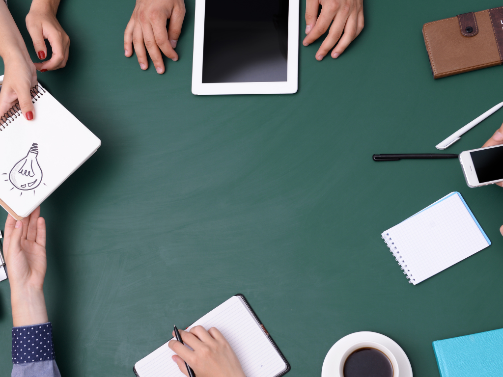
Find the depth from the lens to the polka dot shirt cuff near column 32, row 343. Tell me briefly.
Around 69.6 centimeters.
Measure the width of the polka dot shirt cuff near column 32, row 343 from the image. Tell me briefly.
About 7.1 centimeters across.
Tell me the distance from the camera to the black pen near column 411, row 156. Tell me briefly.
Somewhere near 73.0 centimeters.
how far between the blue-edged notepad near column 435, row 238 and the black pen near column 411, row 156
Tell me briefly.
I get 14.0 centimeters.
